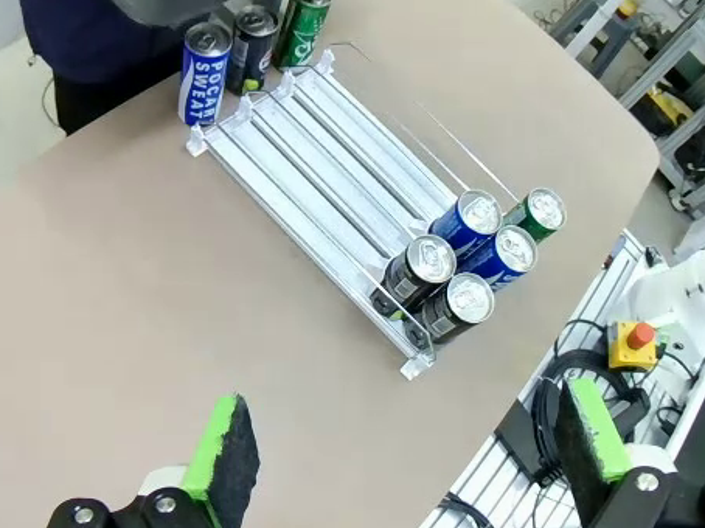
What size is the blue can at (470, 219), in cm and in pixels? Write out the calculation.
Physical span ≈ 6.5 cm
Edge pixels: (448, 241), (494, 198)
Span in pixels = √((494 − 448)² + (241 − 198)²) = 63 px
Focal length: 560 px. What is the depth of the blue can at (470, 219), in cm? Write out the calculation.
Distance = focal length × physical span / span in pixels = 560 × 6.5 / 63 = 57.8 cm
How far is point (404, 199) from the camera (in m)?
0.71
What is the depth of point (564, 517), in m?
0.76
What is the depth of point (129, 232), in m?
0.58
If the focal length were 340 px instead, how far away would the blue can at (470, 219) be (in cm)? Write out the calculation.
Distance = focal length × physical span / span in pixels = 340 × 6.5 / 63 = 35.1 cm
